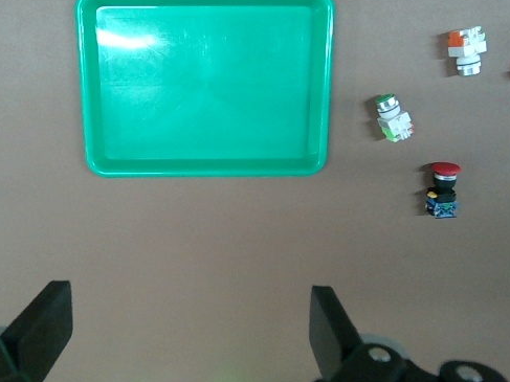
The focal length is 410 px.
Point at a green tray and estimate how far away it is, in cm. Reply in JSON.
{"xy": [205, 81], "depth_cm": 56.9}
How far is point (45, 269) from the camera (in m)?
0.628
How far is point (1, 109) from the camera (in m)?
0.570
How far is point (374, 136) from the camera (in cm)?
59.4
